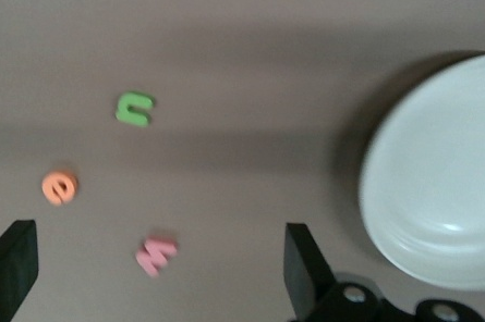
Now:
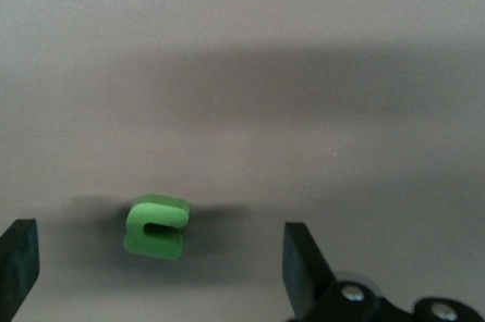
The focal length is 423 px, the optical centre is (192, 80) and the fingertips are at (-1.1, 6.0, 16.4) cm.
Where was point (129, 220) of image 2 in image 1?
[119, 102]
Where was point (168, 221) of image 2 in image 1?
[142, 105]
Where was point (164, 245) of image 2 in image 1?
[137, 117]
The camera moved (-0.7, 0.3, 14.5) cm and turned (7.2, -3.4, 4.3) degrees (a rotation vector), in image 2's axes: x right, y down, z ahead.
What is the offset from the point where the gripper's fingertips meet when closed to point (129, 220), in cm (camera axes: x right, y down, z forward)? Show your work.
In image 1: (119, 102)
Lens distortion: small
Without the rotation = (119, 102) rotated by (-7.2, 3.4, -4.3) degrees = (148, 160)
Shift in y = 160 − 220 = -60 px
Pixels from centre = 160 − 80 = 80 px
Depth = (focal length × move down − pixels from centre × move ahead) ÷ shift = (423 × 0.3 − 80 × 14.5) ÷ (-60) = (126.9 − 1160) ÷ (-60) = -1033.1 ÷ (-60) = 17.2 cm
Right of the camera = (x − centre x) × depth ÷ focal length = (129 − 192) × 17.2 ÷ 423 = -2.6 cm
Down from the camera = (y − centre y) × depth ÷ focal length = (220 − 80) × 17.2 ÷ 423 = 5.7 cm
From the fingertips = (right, down, depth) − fingertips = (-2.6, 5.7, 17.2) − (-1.1, 6.0, 16.4) = (-1.5, -0.3, 0.8) cm
Between the fingers? maybe
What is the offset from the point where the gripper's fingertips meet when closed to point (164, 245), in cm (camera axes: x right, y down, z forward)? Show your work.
In image 1: (137, 117)
Lens distortion: small
Without the rotation = (137, 117) rotated by (-7.2, 3.4, -4.3) degrees = (167, 174)
Shift in y = 174 − 245 = -71 px
Pixels from centre = 174 − 80 = 94 px
Depth = (focal length × move down − pixels from centre × move ahead) ÷ shift = (423 × 0.3 − 94 × 14.5) ÷ (-71) = (126.9 − 1363) ÷ (-71) = -1236.1 ÷ (-71) = 17.4 cm
Right of the camera = (x − centre x) × depth ÷ focal length = (164 − 192) × 17.4 ÷ 423 = -1.2 cm
Down from the camera = (y − centre y) × depth ÷ focal length = (245 − 80) × 17.4 ÷ 423 = 6.8 cm
From the fingertips = (right, down, depth) − fingertips = (-1.2, 6.8, 17.4) − (-1.1, 6.0, 16.4) = (-0.1, 0.8, 1.0) cm
Between the fingers? maybe
